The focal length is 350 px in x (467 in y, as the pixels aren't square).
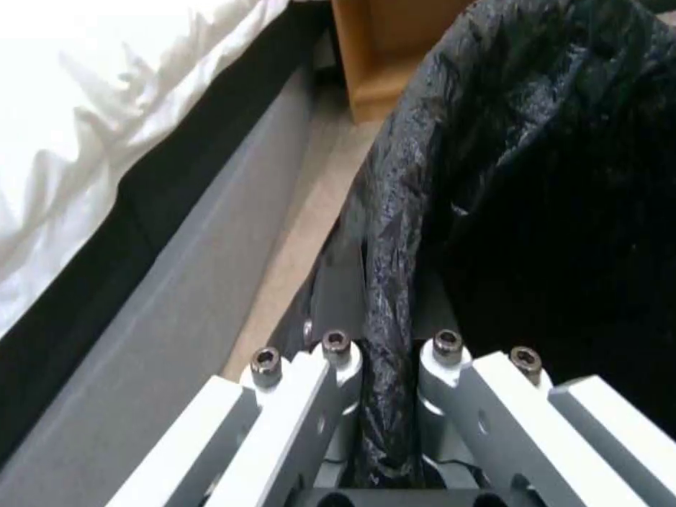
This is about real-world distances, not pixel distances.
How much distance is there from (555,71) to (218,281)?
1.899ft

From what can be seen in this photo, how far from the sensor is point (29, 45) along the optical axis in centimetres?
34.3

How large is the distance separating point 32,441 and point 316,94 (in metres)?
1.15

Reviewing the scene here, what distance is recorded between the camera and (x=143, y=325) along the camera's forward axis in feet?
1.63

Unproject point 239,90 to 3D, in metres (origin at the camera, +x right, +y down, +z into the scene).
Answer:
(-0.197, -0.244, 0.709)

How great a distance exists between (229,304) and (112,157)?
0.28 meters

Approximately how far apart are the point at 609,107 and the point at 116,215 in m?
0.52

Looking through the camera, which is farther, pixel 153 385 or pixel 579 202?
pixel 153 385

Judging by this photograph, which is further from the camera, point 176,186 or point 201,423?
point 176,186

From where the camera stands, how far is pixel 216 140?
65.2cm

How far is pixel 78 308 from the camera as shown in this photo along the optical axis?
1.394ft

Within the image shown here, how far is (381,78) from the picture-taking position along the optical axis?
109.6cm

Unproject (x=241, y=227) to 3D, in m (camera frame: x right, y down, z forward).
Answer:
(-0.188, -0.038, 0.694)

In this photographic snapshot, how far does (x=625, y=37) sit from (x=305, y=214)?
2.465 ft

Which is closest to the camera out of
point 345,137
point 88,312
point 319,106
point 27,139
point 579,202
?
point 579,202

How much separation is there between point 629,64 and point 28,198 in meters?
0.46

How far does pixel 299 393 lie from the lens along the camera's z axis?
80mm

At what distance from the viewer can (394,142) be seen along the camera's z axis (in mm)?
113

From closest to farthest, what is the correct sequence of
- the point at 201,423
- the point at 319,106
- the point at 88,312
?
the point at 201,423 < the point at 88,312 < the point at 319,106

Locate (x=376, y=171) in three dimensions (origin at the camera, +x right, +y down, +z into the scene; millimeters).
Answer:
(13, -21, 120)

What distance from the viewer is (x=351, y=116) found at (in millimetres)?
1138

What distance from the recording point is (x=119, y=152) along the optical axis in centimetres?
43.9

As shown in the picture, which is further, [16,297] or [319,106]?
[319,106]
